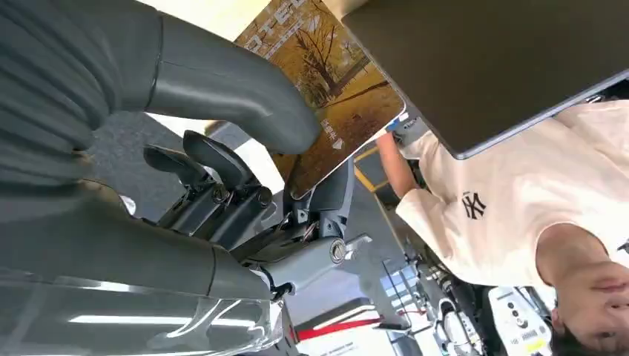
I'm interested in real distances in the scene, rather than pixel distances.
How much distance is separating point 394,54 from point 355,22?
8.9cm

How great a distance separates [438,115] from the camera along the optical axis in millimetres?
211

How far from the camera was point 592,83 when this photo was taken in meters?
0.17

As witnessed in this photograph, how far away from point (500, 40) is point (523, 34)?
14 mm

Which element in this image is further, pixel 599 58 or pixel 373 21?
pixel 373 21

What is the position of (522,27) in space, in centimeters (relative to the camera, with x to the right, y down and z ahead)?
(14.7, -10.9, 22.5)

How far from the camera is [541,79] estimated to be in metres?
0.19

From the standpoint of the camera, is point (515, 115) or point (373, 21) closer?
point (515, 115)

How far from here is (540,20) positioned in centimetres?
22.2

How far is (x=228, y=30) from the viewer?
336mm

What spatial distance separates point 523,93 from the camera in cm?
19.0

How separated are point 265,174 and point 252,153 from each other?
0.09m

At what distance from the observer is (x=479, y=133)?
0.19 metres

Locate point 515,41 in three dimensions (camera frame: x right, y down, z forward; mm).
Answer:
(139, -96, 220)

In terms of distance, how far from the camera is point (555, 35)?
206 millimetres

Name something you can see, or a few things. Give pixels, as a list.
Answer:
- card (325, 81)

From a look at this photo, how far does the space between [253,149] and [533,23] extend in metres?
0.39
